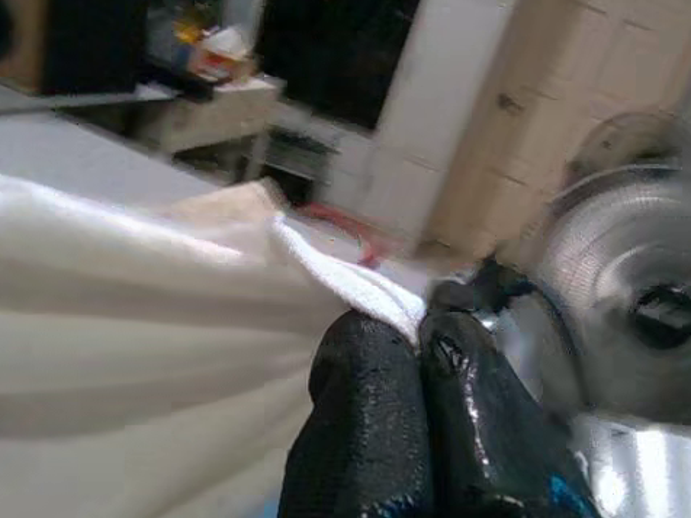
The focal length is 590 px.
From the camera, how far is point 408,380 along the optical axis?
0.069 m

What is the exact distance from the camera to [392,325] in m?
0.082

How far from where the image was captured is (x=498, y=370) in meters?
0.070

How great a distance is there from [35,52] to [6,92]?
7.0cm

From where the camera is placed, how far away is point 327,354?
7.9cm

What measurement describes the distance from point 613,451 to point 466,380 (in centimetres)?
19.1

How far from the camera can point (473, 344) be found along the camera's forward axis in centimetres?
7.4

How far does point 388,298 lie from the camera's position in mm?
93

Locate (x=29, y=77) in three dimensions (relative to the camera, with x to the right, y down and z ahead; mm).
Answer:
(-459, -263, 879)

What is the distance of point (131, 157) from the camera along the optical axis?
0.820m

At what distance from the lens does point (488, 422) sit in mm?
63

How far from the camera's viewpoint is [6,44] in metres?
0.878

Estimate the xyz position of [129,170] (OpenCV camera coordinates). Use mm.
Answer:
(-287, -117, 797)

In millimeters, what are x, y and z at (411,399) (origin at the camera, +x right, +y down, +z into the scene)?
(7, 16, 66)
